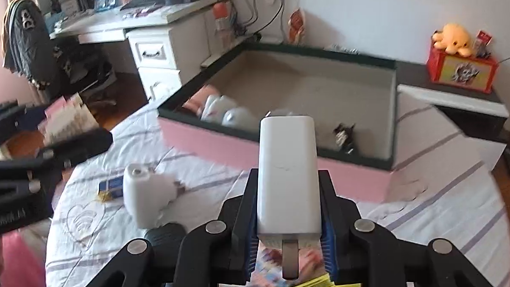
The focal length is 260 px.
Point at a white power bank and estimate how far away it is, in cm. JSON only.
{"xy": [288, 196], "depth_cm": 8.6}
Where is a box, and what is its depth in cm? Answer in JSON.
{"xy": [472, 73], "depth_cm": 97.8}
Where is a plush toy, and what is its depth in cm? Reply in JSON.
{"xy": [453, 39], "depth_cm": 95.2}
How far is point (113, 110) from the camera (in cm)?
172.8
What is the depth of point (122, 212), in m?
0.235
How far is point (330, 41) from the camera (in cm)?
136.4
